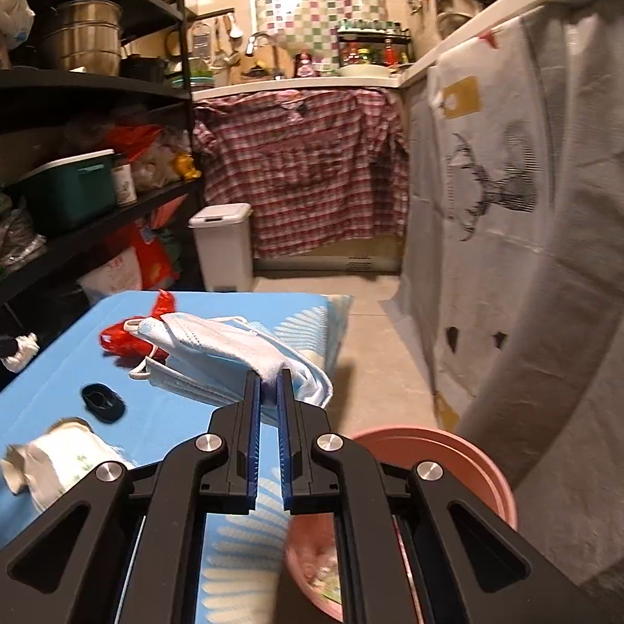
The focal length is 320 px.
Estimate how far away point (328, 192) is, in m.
1.17
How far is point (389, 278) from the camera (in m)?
1.31
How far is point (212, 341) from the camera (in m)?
0.14
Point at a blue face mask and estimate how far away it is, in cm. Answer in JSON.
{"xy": [208, 365], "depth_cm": 13.9}
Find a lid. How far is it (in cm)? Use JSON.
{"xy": [216, 215], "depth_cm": 108.9}
